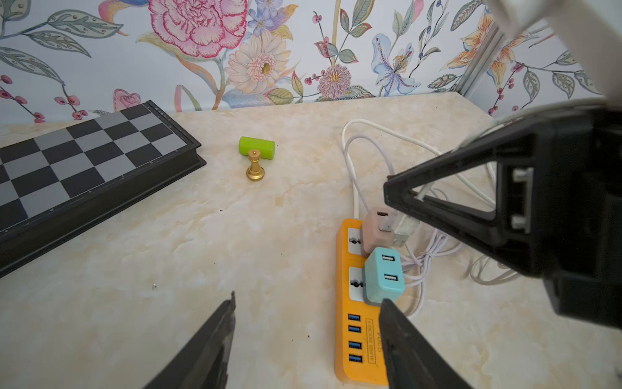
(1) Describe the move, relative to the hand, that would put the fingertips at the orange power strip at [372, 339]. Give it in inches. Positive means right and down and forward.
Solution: [2.4, 4.8, 2.4]
